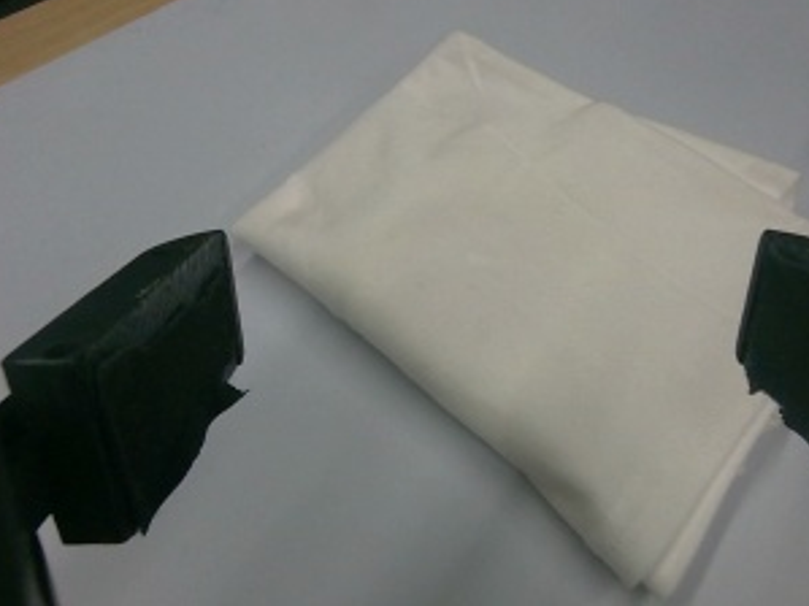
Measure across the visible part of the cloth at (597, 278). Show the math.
Real size ≈ 18.3 cm
Edges: (387, 92), (768, 429)
Apparent size = √((768 - 387)² + (429 - 92)²) = 509 px
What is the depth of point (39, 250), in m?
0.230
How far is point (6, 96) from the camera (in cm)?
28.6
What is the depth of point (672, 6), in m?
0.340
